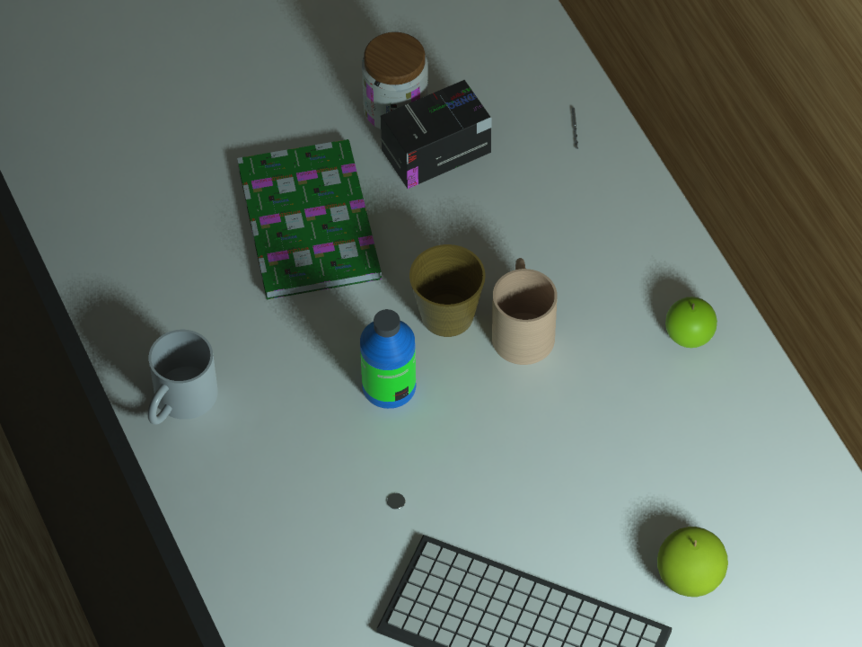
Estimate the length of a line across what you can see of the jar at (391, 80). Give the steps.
True span ≈ 8.0 cm
Edges: (363, 80), (427, 80)
Span in pixels = 427 − 363 = 64 px
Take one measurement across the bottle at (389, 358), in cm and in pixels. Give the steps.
True span ≈ 6.2 cm
Edges: (361, 358), (415, 358)
Span in pixels = 415 − 361 = 54 px
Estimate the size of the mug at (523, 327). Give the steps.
True span ≈ 11.4 cm
Edges: (522, 364), (526, 269)
Span in pixels = √((526 − 522)² + (364 − 269)²) = 95 px
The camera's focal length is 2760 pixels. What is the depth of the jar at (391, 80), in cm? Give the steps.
Distance = focal length × true span ÷ span in pixels = 2760 × 8.0 ÷ 64 = 345.0 cm
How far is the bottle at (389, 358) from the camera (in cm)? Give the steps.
Distance = focal length × true span ÷ span in pixels = 2760 × 6.2 ÷ 54 = 316.9 cm
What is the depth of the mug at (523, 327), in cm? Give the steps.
Distance = focal length × true span ÷ span in pixels = 2760 × 11.4 ÷ 95 = 331.2 cm
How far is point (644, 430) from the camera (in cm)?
321.5
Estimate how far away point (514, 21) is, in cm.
356.4
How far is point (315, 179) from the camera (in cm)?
340.3
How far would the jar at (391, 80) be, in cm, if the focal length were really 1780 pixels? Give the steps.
Distance = focal length × true span ÷ span in pixels = 1780 × 8.0 ÷ 64 = 222.5 cm
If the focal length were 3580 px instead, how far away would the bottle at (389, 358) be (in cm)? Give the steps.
Distance = focal length × true span ÷ span in pixels = 3580 × 6.2 ÷ 54 = 411.0 cm
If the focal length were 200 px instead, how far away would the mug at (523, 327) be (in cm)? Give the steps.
Distance = focal length × true span ÷ span in pixels = 200 × 11.4 ÷ 95 = 24.0 cm
